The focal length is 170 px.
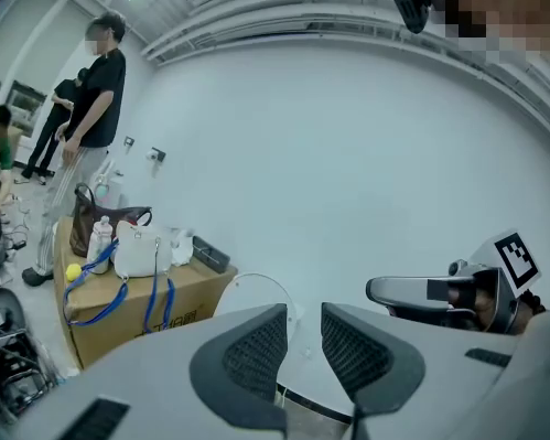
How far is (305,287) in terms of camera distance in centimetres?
85.3

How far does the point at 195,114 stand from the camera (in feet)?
4.859

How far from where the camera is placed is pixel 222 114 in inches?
51.82

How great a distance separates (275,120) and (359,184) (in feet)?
2.433

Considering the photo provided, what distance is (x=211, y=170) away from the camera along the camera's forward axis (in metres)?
1.250

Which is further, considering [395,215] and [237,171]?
[237,171]

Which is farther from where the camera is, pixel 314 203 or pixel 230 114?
pixel 230 114

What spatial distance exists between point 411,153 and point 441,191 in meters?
0.275

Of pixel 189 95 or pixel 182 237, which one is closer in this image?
pixel 182 237

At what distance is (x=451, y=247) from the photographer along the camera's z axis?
0.575 meters

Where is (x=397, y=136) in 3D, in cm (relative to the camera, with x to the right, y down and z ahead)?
(70.0, -51.0, 76.1)

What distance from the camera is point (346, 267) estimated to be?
2.560 ft

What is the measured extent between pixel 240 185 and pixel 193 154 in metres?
0.643

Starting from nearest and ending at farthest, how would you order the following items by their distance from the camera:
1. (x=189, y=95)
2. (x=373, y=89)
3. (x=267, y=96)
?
(x=373, y=89)
(x=267, y=96)
(x=189, y=95)

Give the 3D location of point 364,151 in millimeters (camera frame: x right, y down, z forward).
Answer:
(498, -400, 827)

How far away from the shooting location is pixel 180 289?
656 mm

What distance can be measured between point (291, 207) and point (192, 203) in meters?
0.815

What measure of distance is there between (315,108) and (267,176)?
57.5 centimetres

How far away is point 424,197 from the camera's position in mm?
667

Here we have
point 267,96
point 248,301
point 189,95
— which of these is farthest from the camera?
point 189,95

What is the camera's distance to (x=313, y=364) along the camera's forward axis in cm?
77.6

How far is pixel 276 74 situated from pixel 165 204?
147.2cm

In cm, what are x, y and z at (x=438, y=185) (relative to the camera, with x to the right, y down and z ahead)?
(87.7, -19.9, 64.1)
